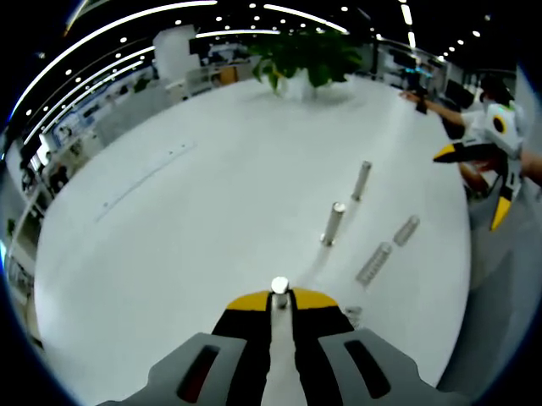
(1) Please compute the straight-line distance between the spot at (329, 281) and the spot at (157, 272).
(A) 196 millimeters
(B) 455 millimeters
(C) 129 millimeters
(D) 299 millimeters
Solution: (A)
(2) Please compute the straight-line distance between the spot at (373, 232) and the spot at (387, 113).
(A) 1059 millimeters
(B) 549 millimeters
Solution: (B)
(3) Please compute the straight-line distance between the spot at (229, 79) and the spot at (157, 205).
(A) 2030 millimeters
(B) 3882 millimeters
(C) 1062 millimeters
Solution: (B)
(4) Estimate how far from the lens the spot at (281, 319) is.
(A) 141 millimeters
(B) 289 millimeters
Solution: (A)
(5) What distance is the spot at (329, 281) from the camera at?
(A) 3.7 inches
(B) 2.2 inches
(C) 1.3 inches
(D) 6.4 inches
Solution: (D)
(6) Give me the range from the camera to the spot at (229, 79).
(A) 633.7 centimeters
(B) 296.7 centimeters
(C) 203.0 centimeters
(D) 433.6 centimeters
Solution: (B)
